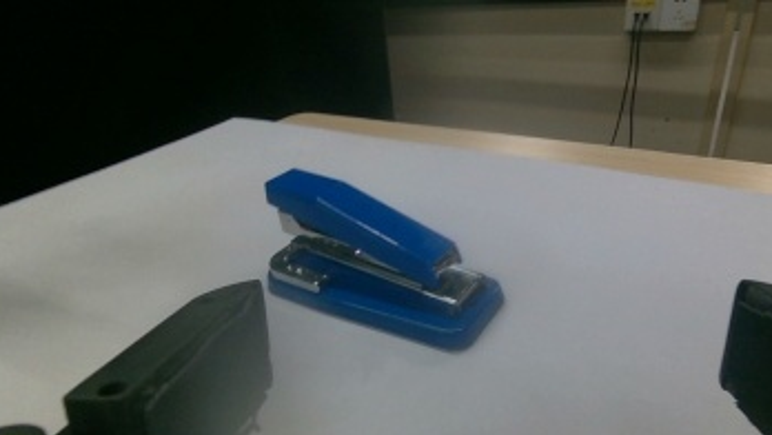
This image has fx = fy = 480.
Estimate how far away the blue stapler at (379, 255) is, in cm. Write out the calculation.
Physical span ≈ 5.7 cm
Opposite edges: (358, 320), (394, 212)
Span in the image = √((394 - 358)² + (320 - 212)²) = 114 px
Distance from the camera = focal length · physical span / span in the image = 480 · 5.7 / 114 = 24.0 cm
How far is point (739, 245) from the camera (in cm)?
26.8
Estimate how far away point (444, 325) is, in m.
0.22
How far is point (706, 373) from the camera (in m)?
0.20
